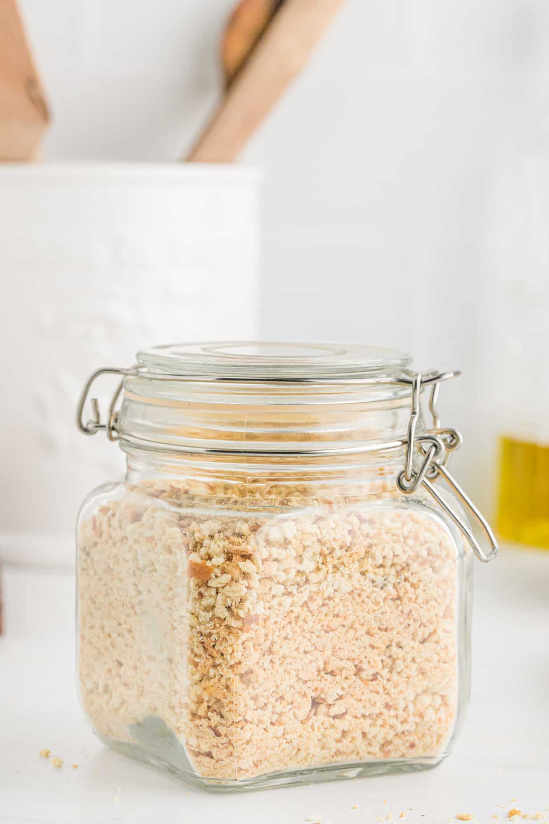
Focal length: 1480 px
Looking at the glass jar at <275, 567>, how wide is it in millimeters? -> Around 124 millimeters
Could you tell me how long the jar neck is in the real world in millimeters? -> Around 81 millimeters
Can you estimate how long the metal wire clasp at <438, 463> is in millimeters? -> Around 60 millimeters
